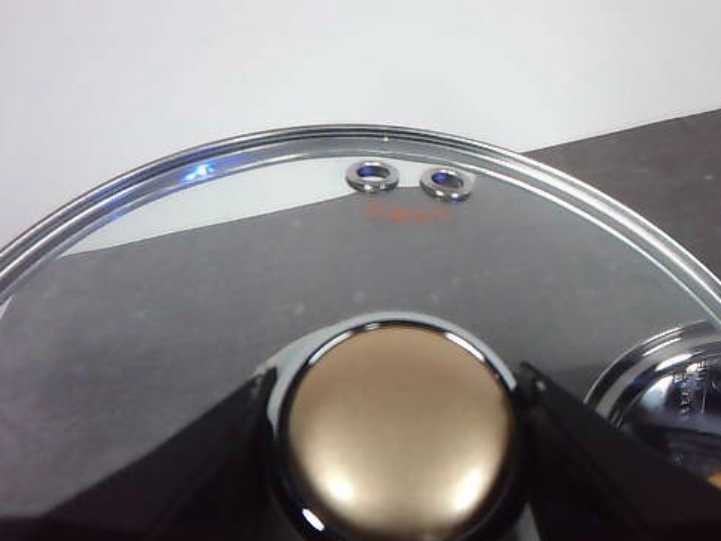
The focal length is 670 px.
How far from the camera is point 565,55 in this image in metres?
0.761

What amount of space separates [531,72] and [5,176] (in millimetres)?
634

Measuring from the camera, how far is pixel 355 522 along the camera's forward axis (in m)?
0.100

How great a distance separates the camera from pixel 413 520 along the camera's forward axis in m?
0.100

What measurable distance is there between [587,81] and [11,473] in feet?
2.394

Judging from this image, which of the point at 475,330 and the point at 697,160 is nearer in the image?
the point at 475,330

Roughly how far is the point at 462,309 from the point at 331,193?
0.956ft

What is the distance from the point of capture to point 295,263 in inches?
31.20

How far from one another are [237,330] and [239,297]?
55mm

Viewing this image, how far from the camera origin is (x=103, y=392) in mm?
699

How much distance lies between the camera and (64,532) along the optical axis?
0.211 ft

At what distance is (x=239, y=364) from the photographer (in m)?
0.683

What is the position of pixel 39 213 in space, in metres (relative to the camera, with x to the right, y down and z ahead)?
(-0.399, -0.071, 0.870)

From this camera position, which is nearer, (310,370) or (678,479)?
(678,479)

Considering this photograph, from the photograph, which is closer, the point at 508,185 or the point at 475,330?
the point at 508,185

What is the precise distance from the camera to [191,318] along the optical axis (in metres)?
0.759

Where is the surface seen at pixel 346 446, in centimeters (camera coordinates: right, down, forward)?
(-0.2, 2.7, 10.6)
